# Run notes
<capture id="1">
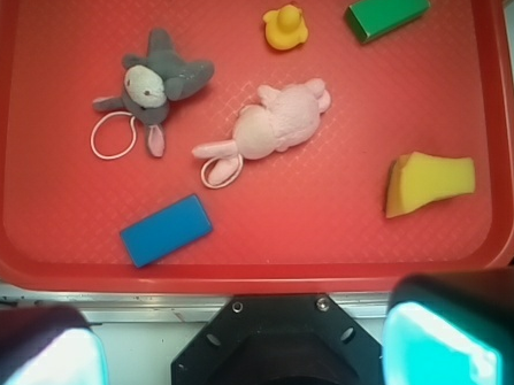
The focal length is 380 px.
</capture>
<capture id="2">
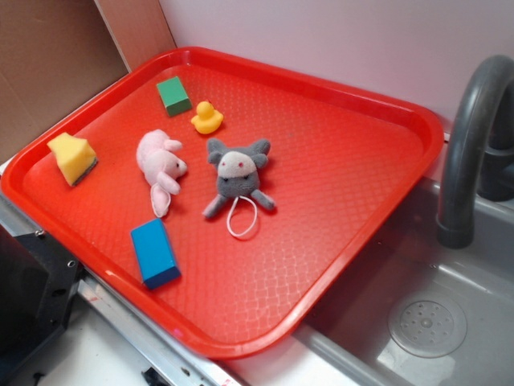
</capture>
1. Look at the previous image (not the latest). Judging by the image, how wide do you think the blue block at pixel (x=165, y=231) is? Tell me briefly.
Just about 1.1 in.
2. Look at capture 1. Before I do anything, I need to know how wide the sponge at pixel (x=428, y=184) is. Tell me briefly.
Probably around 1.4 in.
